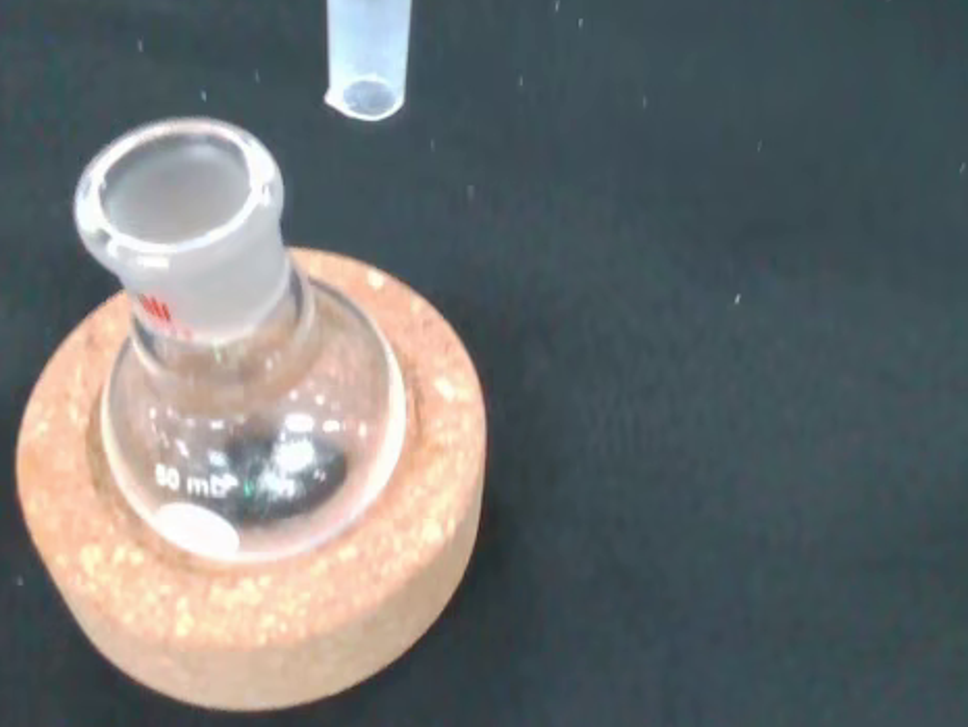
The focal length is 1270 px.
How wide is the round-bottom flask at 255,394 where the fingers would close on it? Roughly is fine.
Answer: The round-bottom flask at 255,394 measures 4 centimeters across.
